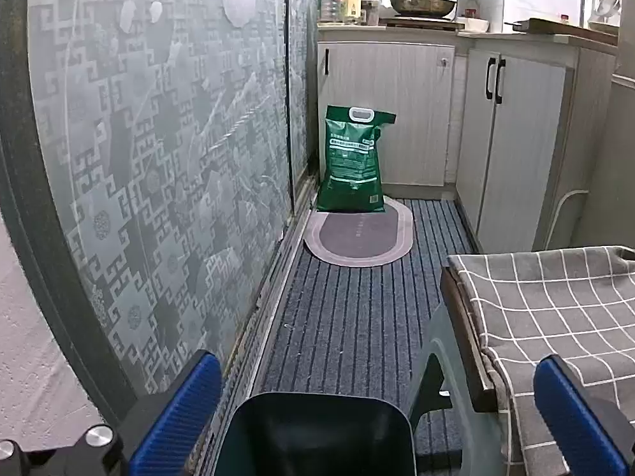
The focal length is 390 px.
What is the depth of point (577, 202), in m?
0.712
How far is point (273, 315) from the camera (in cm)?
94.9
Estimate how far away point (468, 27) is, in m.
1.425
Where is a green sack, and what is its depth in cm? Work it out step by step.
Pixel: (351, 187)
Edges: (350, 211), (361, 108)
Apparent size = √((361 − 350)² + (211 − 108)²) = 104 px
Real size ≈ 41.7 cm
Distance = focal length × real size / apparent size = 390 × 41.7 / 104 = 156.4 cm
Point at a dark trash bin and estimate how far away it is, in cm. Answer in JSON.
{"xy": [301, 462], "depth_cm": 52.7}
